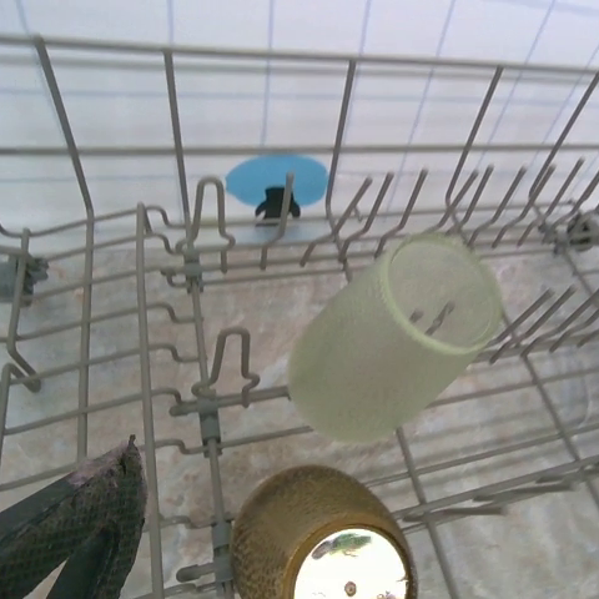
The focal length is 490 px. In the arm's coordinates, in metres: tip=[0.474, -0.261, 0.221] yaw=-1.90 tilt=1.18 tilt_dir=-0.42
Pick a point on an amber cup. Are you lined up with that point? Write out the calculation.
Amber cup: at (320, 543)
Going straight down, the gripper lands at: (321, 567)
Error right in the picture ~ -0.001 m
Error up in the picture ~ 0.007 m
Picture right, in the arm's axes = (cos(yaw), sin(yaw)) = (cos(-1.90), sin(-1.90)) = (-0.323, -0.946)
Picture up, in the arm's axes = (-sin(yaw), cos(yaw)) = (0.946, -0.323)
Move = error right * picture right + error up * picture up = -0.001 * (-0.323, -0.946) + 0.007 * (0.946, -0.323) = (0.007, -0.001) m
Target = tip + move = (0.474, -0.261) + (0.007, -0.001) = (0.481, -0.262) m
Distance to move = sqrt(0.007**2 + (-0.001)**2) = 0.007 m
Lined up (within 0.02 m)? 0.007 < 0.02, so yes
